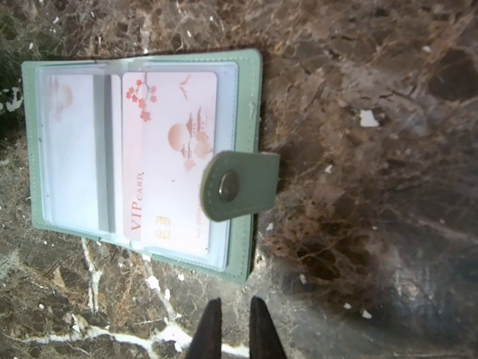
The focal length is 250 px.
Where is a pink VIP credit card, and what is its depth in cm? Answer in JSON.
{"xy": [179, 108], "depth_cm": 12.3}
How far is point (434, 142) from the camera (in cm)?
9.3
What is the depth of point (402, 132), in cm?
9.7
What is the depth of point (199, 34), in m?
0.12
